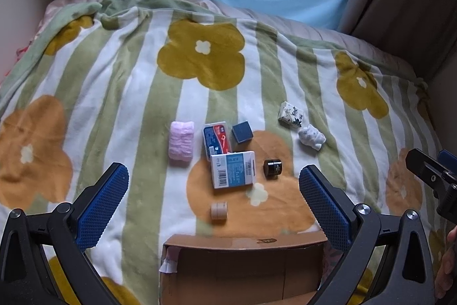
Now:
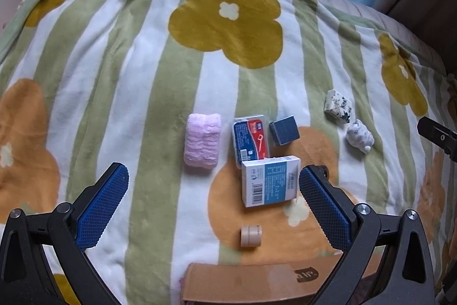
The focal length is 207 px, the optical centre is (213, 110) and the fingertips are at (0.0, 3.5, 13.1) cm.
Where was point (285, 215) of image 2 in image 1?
[247, 197]
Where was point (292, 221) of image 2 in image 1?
[253, 201]
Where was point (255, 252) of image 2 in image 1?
[225, 226]
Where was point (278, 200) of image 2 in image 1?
[240, 183]
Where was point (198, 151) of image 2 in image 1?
[178, 146]
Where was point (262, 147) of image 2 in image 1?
[225, 145]
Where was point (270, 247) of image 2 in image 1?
[237, 222]
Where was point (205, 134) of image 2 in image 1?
[182, 134]
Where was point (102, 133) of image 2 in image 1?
[108, 137]
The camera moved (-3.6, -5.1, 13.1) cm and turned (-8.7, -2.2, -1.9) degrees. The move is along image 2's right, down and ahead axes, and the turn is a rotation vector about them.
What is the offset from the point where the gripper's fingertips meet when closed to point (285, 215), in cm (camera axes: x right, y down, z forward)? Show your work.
In image 1: (247, 197)
Lens distortion: too large to triangulate
Depth ≈ 29.2 cm
Right of the camera ≈ 11.9 cm
Down from the camera ≈ 17.3 cm
Offset = (right, down, depth) - fingertips = (11.9, 17.3, 29.2) - (0.0, 3.5, 13.1) = (11.9, 13.8, 16.1) cm
Between the fingers? no
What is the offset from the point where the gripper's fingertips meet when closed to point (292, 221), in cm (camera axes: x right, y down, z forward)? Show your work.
In image 1: (253, 201)
Lens distortion: too large to triangulate
Depth ≈ 28.7 cm
Right of the camera ≈ 13.0 cm
Down from the camera ≈ 18.4 cm
Offset = (right, down, depth) - fingertips = (13.0, 18.4, 28.7) - (0.0, 3.5, 13.1) = (13.0, 14.9, 15.6) cm
Between the fingers? no
